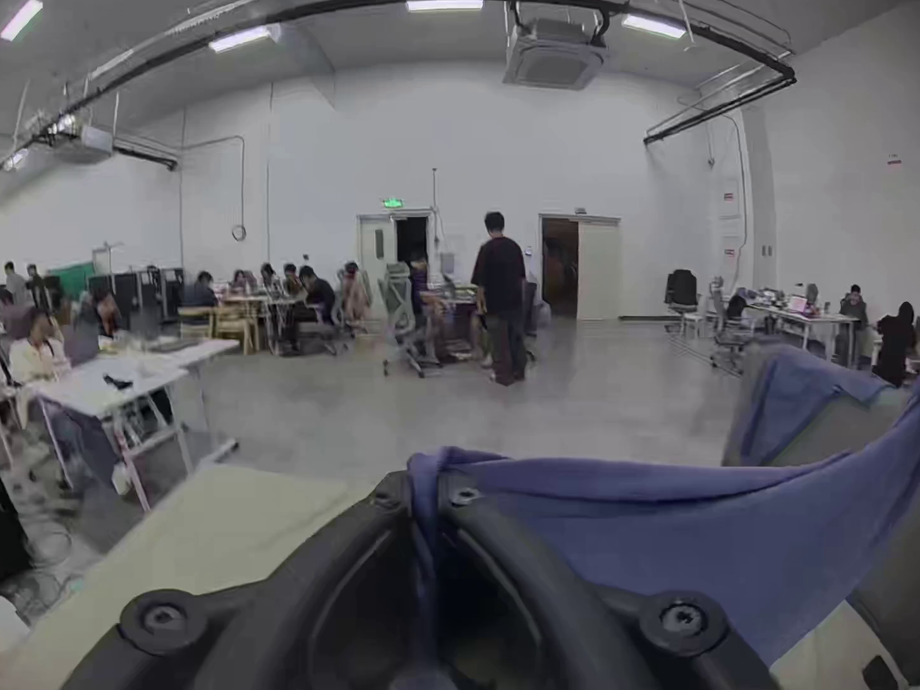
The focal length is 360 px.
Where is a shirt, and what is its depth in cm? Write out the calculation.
Pixel: (498, 272)
Endpoints: (498, 237), (498, 313)
Span in pixels = 313 - 237 = 76 px
True span: about 71.7 cm
Distance = focal length * true span / span in pixels = 360 * 71.7 / 76 = 339.6 cm
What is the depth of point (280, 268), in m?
7.169
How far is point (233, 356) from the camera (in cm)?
469.5
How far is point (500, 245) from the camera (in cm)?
327.8
